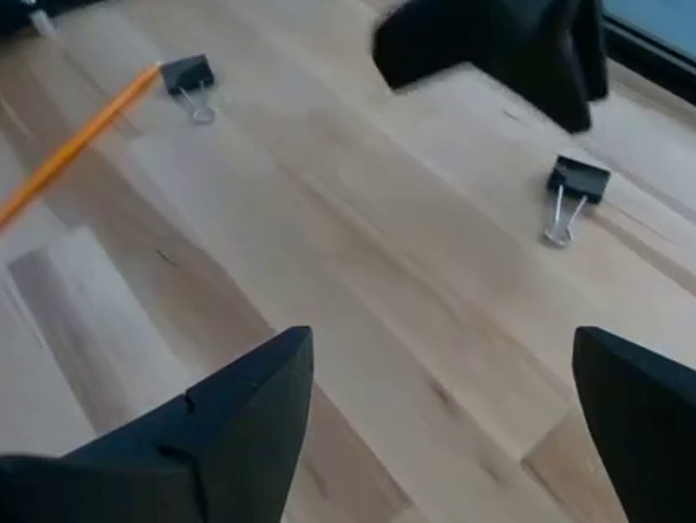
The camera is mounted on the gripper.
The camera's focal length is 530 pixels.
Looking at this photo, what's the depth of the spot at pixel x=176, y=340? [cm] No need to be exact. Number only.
27
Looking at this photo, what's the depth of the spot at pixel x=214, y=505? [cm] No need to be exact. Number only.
7
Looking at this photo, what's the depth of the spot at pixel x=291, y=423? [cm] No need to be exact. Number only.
9
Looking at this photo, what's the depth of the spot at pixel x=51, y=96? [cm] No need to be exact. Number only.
39
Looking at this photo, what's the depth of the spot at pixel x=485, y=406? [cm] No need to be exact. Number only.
24
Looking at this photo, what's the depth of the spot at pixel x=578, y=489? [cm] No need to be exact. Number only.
21
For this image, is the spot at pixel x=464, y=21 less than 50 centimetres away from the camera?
Yes.
